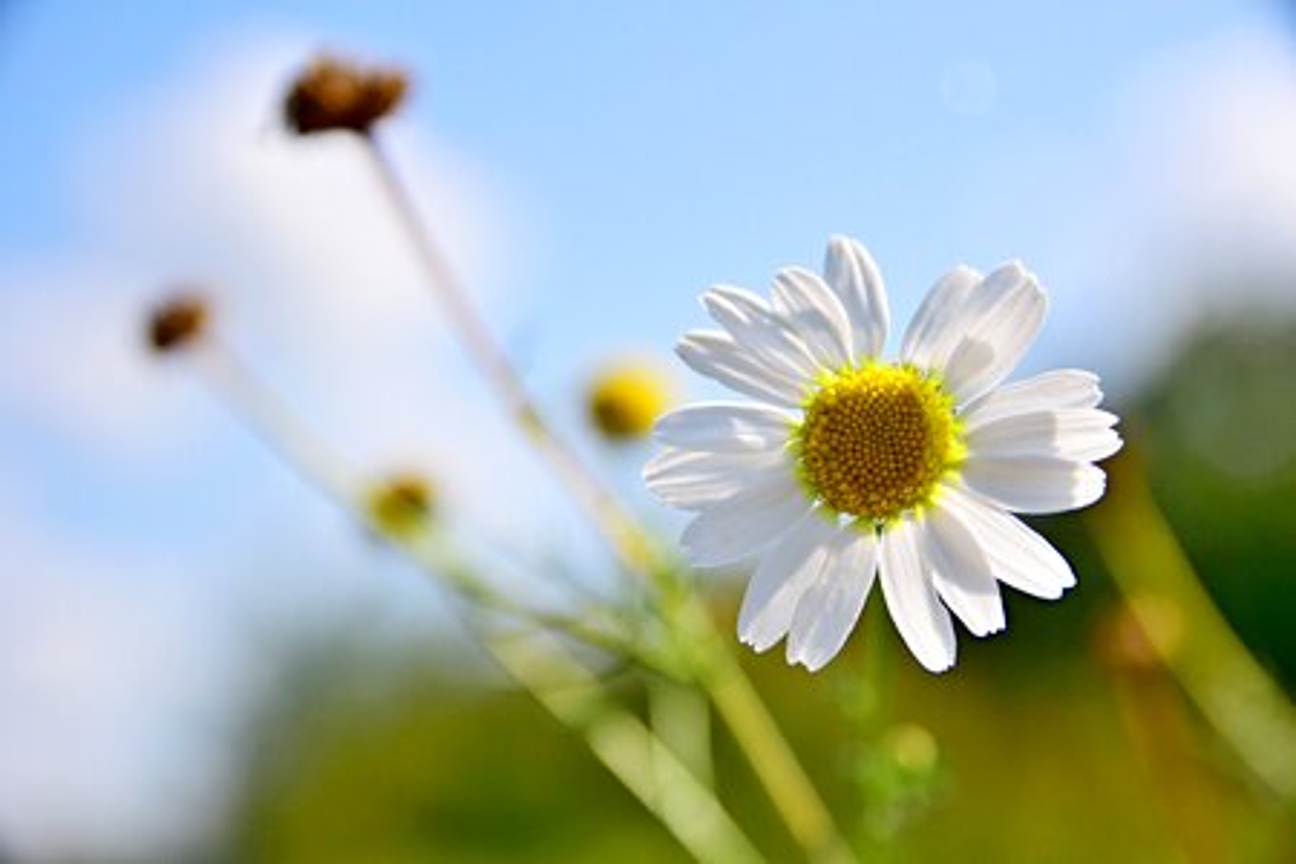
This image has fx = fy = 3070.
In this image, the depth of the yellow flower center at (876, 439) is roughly 24 centimetres.
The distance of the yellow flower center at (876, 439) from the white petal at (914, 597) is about 2 centimetres.
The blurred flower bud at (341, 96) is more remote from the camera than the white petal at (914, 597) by 9 centimetres.
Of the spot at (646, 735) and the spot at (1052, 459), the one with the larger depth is the spot at (646, 735).
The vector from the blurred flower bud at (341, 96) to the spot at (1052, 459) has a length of 12 centimetres.
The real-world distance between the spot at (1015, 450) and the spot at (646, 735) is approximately 12 centimetres.
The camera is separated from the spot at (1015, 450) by 21 centimetres.
